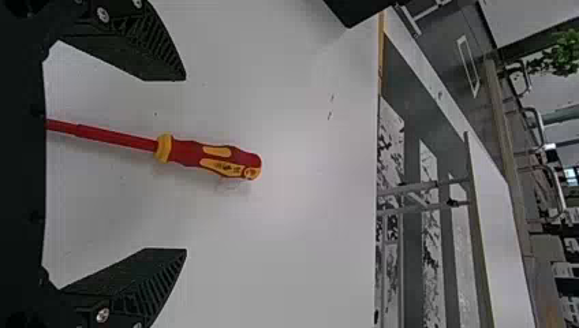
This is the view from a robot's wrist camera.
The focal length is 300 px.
[request] What's the depth of point x=402, y=140 in this frame?
[reply] 254.8 cm
[request] Can you tell how far point x=380, y=295 is from the camera?
[reply] 175.9 cm
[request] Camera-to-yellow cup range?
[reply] no yellow cup visible
